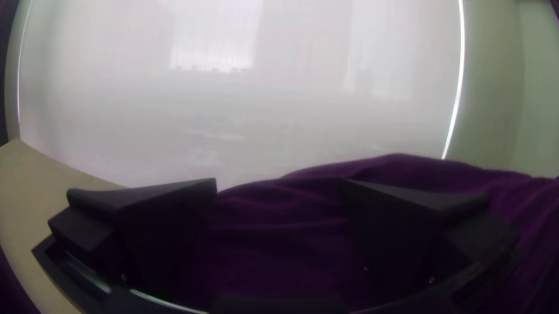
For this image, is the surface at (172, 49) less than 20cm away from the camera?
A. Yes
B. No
B.

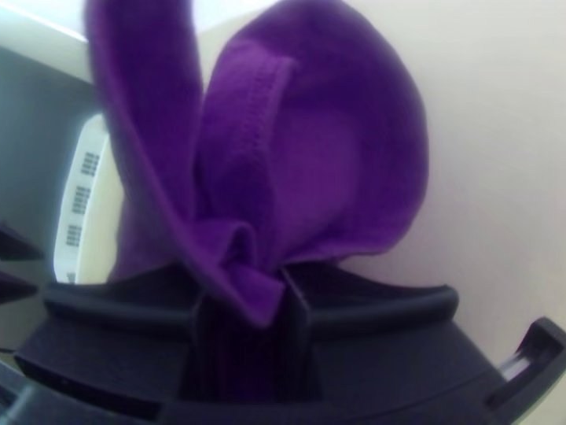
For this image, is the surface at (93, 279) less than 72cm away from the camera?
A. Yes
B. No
A.

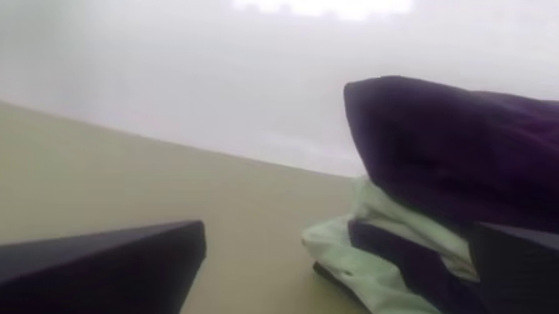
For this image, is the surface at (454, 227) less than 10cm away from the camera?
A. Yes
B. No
B.

